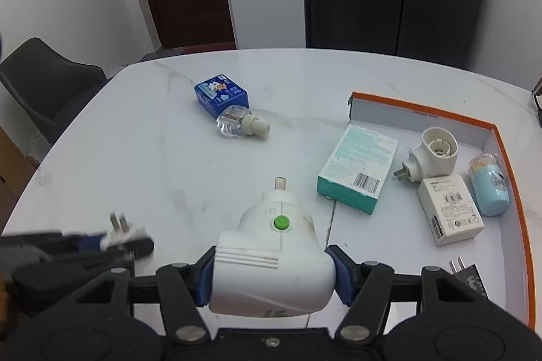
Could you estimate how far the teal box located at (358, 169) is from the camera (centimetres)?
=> 29.8 centimetres
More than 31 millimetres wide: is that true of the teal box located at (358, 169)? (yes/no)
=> yes
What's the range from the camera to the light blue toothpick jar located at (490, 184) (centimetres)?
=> 25.7 centimetres
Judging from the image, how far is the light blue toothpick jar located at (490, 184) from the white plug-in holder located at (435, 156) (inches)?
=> 3.2 inches
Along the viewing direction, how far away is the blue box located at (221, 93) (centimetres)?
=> 41.1 centimetres
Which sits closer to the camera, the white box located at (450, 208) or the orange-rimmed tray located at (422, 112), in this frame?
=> the white box
